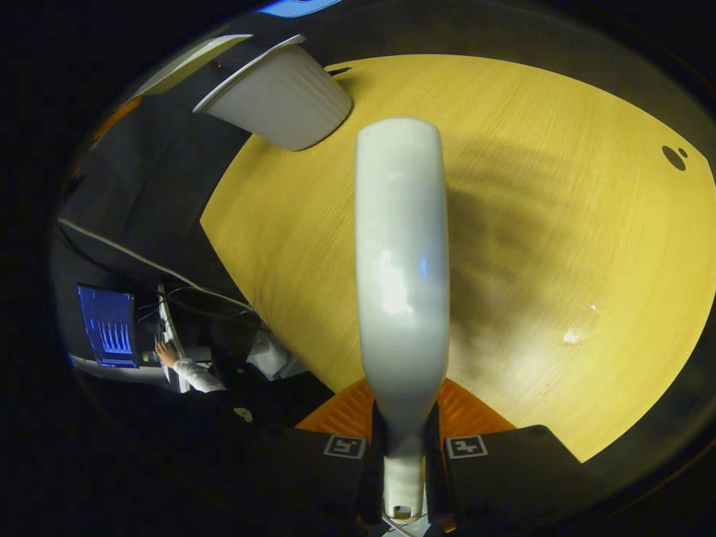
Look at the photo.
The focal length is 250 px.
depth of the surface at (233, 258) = 0.51 metres
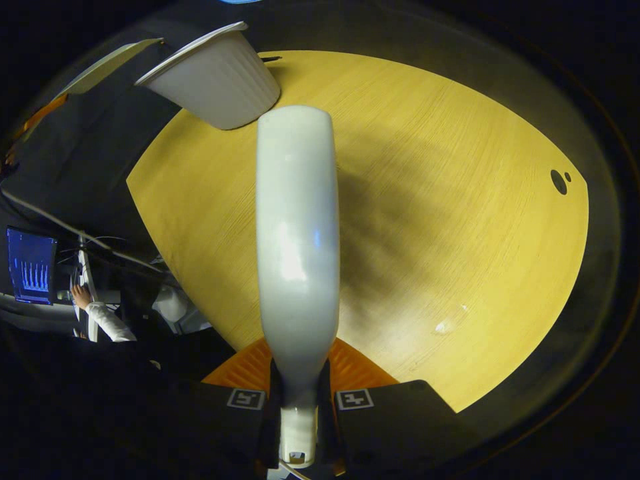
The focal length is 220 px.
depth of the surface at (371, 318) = 0.25 metres
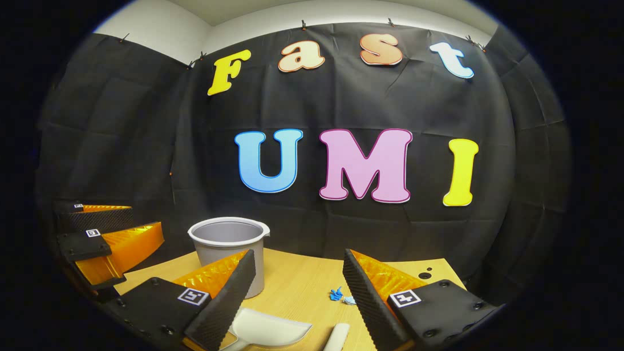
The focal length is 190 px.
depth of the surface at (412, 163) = 0.58 metres
